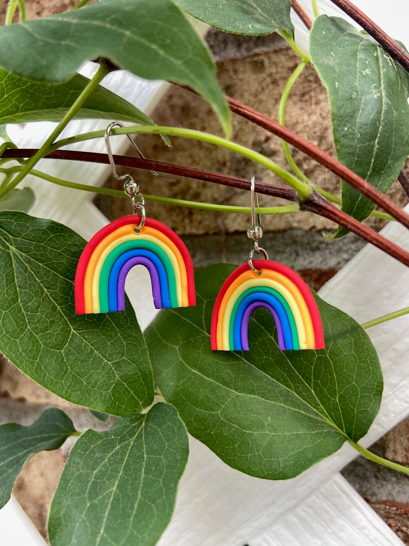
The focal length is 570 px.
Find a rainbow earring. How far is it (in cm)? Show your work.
Position in the image: (132, 253)
Endpoints: (122, 125), (124, 310)
Span in pixels = sqrt((124 - 122)^2 + (310 - 125)^2) = 185 px
Physical span ≈ 4.2 cm
Distance = focal length * physical span / span in pixels = 570 * 4.2 / 185 = 12.9 cm
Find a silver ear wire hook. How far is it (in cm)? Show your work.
Position in the image: (254, 229)
Endpoints: (253, 176), (257, 272)
Span in pixels = sqrt((257 - 253)^2 + (272 - 176)^2) = 96 px
Physical span ≈ 2.3 cm
Distance = focal length * physical span / span in pixels = 570 * 2.3 / 96 = 13.7 cm
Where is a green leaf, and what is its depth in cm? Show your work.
Position in the image: (265, 385)
Endpoints: (149, 351), (373, 418)
Span in pixels = sqrt((373 - 149)^2 + (418 - 351)^2) = 234 px
Physical span ≈ 5.4 cm
Distance = focal length * physical span / span in pixels = 570 * 5.4 / 234 = 13.2 cm
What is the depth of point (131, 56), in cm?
8.4
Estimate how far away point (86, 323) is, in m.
0.125
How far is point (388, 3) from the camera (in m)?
0.149
